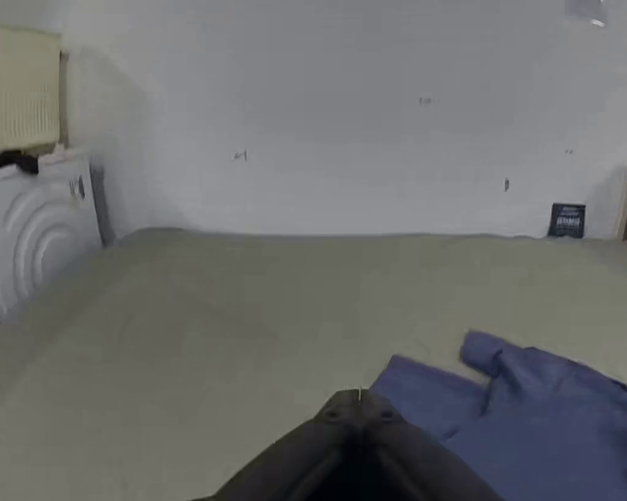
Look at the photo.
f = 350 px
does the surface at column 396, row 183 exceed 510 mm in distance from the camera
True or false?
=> true
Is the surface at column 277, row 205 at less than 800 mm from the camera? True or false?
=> false
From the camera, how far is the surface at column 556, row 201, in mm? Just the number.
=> 1129
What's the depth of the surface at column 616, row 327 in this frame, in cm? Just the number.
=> 52.7
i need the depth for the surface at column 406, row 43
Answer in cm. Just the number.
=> 100.9
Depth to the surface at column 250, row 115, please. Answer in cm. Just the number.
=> 115.3
